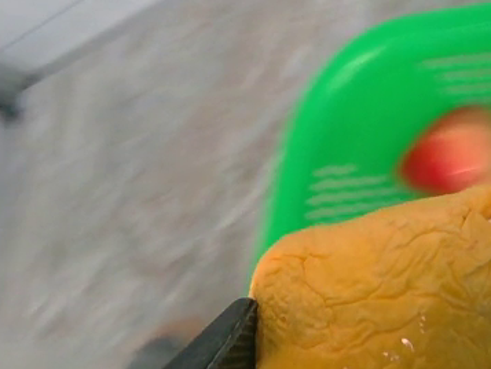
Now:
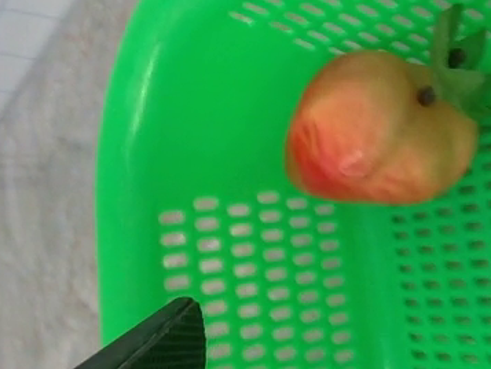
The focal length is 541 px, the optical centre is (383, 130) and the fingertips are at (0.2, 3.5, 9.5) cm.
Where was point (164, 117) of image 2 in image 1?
[348, 107]
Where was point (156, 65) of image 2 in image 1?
[354, 75]
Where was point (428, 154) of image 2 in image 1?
out of view
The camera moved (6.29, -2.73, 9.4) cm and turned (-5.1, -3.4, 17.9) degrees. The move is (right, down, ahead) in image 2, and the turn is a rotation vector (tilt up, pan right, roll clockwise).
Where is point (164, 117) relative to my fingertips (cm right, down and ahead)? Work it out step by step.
Match in image 1: (348, 107)
Lens distortion: small
With the camera's turn undone = (348, 107) rotated by (5.1, 3.4, -17.9) degrees = (367, 66)
Shift in x = 367 - 164 = 203 px
Pixels from centre = 367 - 383 = -16 px
Depth = (focal length * move right - pixels from centre * move ahead) / shift = (541 * 6.29 - (-16) * 9.4) / 203 = (3402.89 - (-150.4)) / 203 = 3553.29 / 203 = 17.5 cm
Right of the camera = (x - centre x) * depth / focal length = (164 - 383) * 17.5 / 541 = -7.1 cm
Down from the camera = (y - centre y) * depth / focal length = (117 - 130) * 17.5 / 541 = -0.4 cm
Offset = (right, down, depth) - fingertips = (-7.1, -0.4, 17.5) - (0.2, 3.5, 9.5) = (-7.3, -3.9, 8.0) cm
Between the fingers? no
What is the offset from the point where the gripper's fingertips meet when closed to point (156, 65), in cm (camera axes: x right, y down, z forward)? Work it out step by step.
Match in image 1: (354, 75)
Lens distortion: small
With the camera's turn undone = (354, 75) rotated by (5.1, 3.4, -17.9) degrees = (362, 33)
Shift in x = 362 - 156 = 206 px
Pixels from centre = 362 - 383 = -21 px
Depth = (focal length * move right - pixels from centre * move ahead) / shift = (541 * 6.29 - (-21) * 9.4) / 206 = (3402.89 - (-197.4)) / 206 = 3600.29 / 206 = 17.5 cm
Right of the camera = (x - centre x) * depth / focal length = (156 - 383) * 17.5 / 541 = -7.3 cm
Down from the camera = (y - centre y) * depth / focal length = (65 - 130) * 17.5 / 541 = -2.1 cm
Offset = (right, down, depth) - fingertips = (-7.3, -2.1, 17.5) - (0.2, 3.5, 9.5) = (-7.5, -5.6, 8.0) cm
Between the fingers? no
